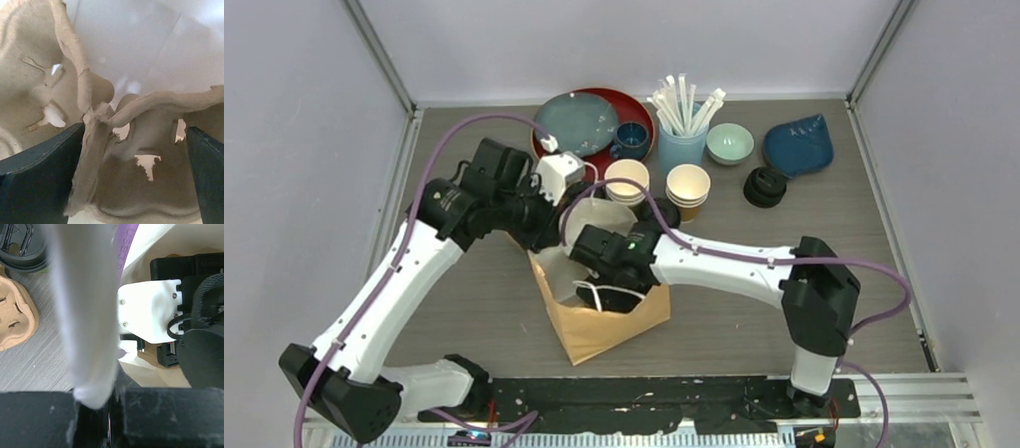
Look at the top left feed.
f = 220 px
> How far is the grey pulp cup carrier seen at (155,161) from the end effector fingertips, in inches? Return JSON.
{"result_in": 1.0}
